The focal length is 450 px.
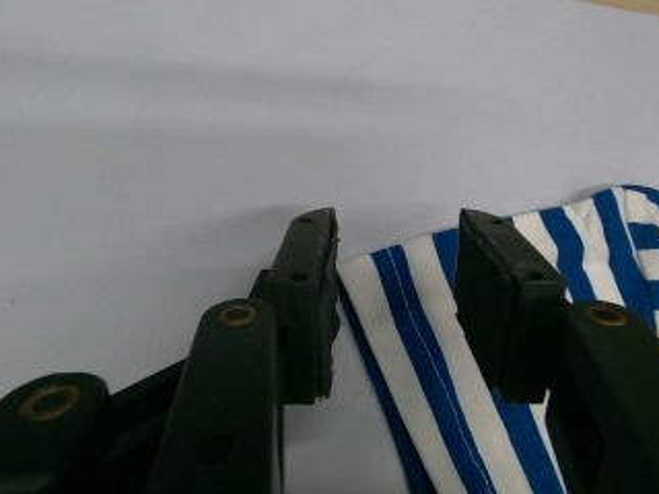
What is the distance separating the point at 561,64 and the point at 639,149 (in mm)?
43

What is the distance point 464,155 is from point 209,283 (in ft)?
0.27

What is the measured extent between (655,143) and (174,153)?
0.17 metres

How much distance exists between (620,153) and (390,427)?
0.421ft

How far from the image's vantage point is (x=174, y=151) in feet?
0.37

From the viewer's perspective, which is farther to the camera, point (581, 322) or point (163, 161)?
point (163, 161)

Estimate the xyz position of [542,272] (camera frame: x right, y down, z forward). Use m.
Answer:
(0.036, 0.004, 0.072)

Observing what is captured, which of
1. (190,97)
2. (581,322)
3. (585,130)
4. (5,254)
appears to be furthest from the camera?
(585,130)

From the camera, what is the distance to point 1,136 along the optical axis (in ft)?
0.34

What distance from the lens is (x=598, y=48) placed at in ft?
0.55

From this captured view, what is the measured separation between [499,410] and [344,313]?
4.7cm

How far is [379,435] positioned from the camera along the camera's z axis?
10.3 centimetres

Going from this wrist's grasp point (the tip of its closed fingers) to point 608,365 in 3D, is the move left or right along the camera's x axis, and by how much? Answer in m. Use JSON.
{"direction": "right", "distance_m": 0.018}

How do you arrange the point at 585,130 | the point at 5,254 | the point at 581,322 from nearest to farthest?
the point at 581,322, the point at 5,254, the point at 585,130

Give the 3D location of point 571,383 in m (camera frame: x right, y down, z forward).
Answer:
(0.037, 0.021, 0.065)

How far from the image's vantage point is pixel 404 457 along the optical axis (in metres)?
0.10

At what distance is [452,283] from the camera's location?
0.12 m

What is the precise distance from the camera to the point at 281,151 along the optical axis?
0.391 feet

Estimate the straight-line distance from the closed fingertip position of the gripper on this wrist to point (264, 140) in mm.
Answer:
51

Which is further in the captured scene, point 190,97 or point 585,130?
point 585,130

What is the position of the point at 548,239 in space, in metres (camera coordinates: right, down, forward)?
(0.067, -0.002, 0.131)

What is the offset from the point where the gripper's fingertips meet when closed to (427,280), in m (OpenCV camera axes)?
(0.007, 0.002, 0.005)

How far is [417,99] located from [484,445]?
0.327 feet

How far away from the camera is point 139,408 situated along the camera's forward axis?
0.215ft

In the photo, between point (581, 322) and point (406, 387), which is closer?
point (581, 322)

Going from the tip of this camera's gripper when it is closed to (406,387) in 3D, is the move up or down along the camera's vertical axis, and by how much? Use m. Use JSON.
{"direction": "down", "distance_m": 0.027}

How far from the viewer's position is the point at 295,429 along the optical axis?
9.9cm
